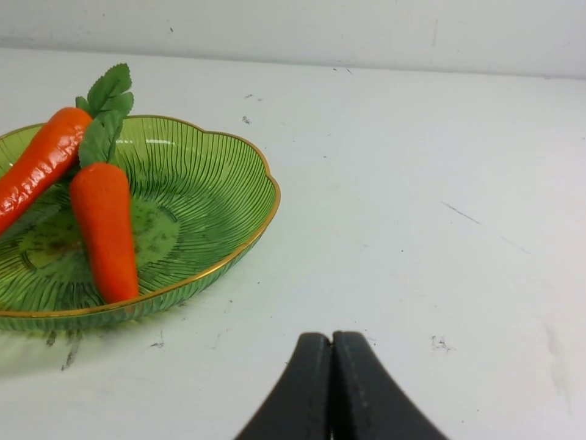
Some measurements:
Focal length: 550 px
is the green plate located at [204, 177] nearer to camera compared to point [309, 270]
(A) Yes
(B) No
(B) No
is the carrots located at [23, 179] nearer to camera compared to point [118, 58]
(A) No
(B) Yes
(B) Yes
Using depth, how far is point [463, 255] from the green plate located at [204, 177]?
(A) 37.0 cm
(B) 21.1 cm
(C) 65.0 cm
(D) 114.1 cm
(B) 21.1 cm
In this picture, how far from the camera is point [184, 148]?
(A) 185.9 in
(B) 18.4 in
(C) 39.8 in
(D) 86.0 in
(B) 18.4 in
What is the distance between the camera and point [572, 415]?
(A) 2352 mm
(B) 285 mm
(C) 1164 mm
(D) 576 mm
(B) 285 mm
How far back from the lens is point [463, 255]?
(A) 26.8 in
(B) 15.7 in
(B) 15.7 in
